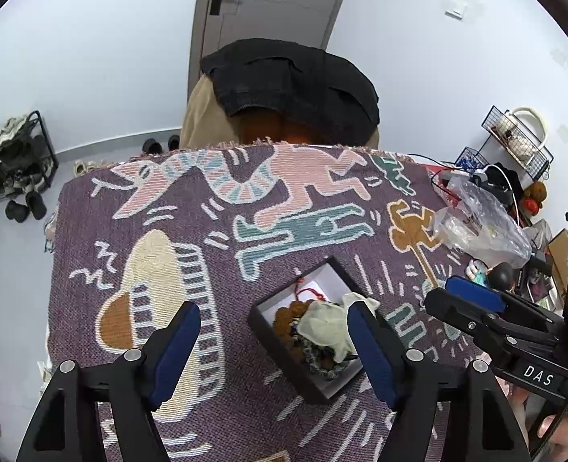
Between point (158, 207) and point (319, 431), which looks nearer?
point (319, 431)

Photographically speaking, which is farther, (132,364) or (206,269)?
(206,269)

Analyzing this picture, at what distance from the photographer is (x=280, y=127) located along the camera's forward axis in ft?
2.097

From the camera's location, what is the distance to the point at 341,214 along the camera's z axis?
0.390m

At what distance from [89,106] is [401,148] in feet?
5.896

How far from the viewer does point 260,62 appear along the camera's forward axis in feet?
1.543

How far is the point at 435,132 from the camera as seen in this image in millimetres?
876

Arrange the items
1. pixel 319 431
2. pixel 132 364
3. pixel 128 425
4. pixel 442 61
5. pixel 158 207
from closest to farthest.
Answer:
pixel 128 425, pixel 132 364, pixel 319 431, pixel 158 207, pixel 442 61

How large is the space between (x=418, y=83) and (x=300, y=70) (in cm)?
74.2

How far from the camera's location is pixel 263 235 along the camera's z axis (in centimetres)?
32.8

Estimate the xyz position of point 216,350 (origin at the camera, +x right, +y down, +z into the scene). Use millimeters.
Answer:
(-68, 122, 227)

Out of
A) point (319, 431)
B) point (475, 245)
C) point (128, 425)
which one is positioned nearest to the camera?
point (128, 425)

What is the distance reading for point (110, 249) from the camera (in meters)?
0.255

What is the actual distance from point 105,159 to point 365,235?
1662mm

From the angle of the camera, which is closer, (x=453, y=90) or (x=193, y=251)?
(x=193, y=251)

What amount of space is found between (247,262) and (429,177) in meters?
0.516

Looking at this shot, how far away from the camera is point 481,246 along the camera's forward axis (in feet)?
1.145

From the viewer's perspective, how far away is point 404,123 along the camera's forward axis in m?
1.021

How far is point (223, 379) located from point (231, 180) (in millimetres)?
282

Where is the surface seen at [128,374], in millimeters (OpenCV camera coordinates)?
(-52, 48, 61)

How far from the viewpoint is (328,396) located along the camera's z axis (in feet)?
0.582

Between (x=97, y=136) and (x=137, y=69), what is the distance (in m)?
0.537

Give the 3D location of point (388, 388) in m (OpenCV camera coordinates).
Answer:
(0.037, 0.053, 0.067)
